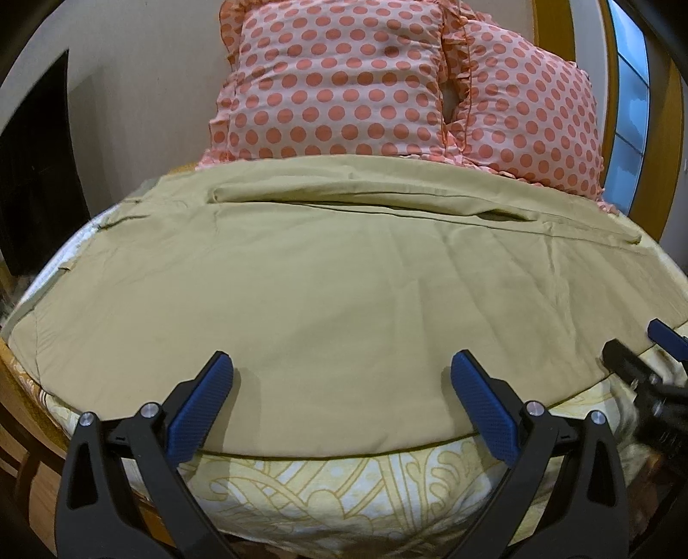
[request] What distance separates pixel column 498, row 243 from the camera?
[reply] Approx. 0.20 m.
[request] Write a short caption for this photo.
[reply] A robot gripper faces a beige garment laid on a bed with polka dot pillows.
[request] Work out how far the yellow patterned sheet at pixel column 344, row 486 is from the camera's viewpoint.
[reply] Approx. 0.08 m.
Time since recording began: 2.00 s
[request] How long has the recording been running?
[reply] The recording has been running for 2.00 s.
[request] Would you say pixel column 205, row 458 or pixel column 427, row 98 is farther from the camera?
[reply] Pixel column 427, row 98.
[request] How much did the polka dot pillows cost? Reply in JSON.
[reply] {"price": null, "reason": "can't tell from the photo"}
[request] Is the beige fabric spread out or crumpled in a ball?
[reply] The beige fabric is spread out mostly flat.
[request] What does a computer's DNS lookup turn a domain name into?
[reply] An IP address
